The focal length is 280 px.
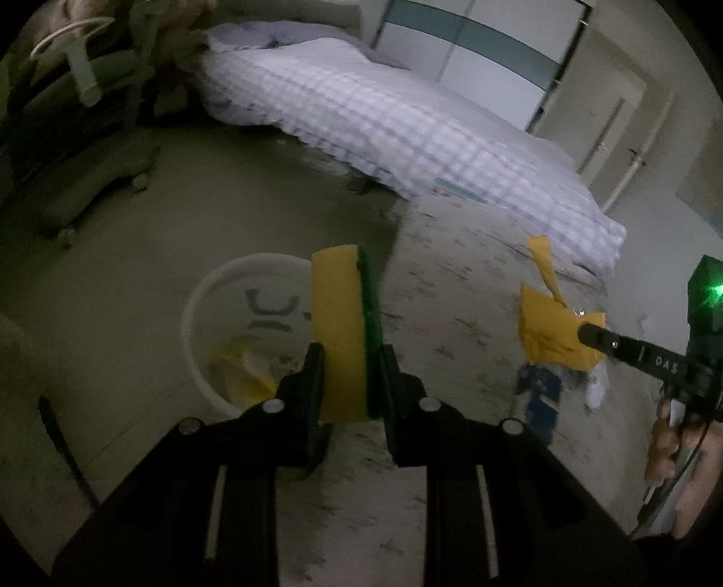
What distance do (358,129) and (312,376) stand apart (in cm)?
61.4

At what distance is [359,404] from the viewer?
107 millimetres

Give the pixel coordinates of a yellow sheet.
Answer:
(549, 334)

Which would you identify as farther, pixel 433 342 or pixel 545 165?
pixel 545 165

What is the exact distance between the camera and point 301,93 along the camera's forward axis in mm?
616

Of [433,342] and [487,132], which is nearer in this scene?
[433,342]

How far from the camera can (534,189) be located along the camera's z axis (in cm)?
45.2

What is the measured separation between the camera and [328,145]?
654 millimetres

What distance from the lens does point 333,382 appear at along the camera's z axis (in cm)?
11.3

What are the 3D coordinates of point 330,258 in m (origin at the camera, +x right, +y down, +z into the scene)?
(-0.010, -0.013, 0.138)

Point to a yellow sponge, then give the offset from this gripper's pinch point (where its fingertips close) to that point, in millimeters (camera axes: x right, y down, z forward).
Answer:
[338, 334], offset (-5, -13, -9)

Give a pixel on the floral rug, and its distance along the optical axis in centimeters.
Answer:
(452, 289), 33.1 centimeters

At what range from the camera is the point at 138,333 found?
45.9 centimetres

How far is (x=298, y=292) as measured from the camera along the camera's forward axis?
33.5 cm

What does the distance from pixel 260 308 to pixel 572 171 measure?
55.86 inches

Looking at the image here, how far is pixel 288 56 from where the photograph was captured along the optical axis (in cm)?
69.4

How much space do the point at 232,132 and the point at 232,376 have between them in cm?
115.3

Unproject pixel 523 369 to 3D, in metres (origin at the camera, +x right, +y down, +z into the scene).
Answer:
(0.204, 0.101, 0.273)

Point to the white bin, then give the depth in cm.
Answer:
(240, 334), 37.2 cm

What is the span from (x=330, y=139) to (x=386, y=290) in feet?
1.595

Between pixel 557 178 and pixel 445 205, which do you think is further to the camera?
pixel 557 178
